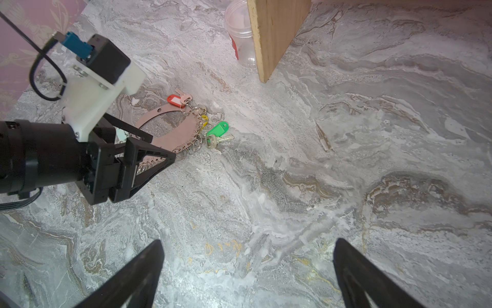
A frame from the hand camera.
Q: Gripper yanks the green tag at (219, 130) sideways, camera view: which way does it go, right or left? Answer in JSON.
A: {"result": "right"}
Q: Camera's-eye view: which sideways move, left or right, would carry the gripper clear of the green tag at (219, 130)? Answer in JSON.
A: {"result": "right"}
